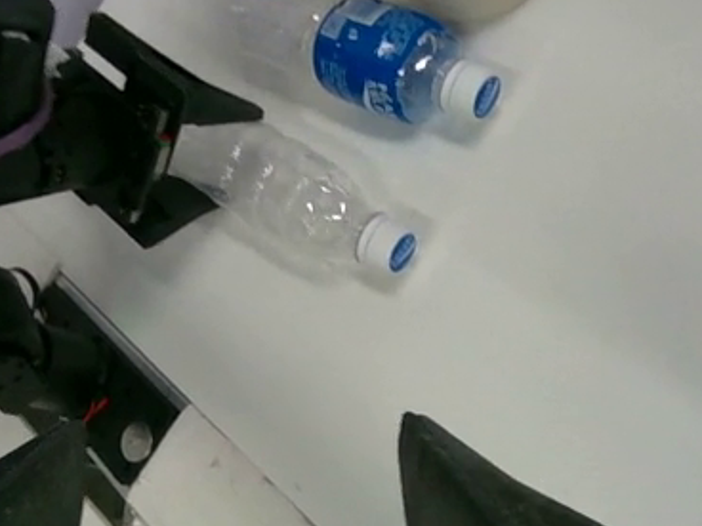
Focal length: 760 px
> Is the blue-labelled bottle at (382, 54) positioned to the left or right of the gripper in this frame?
right
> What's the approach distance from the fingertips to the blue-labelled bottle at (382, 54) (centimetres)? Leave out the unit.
32.8
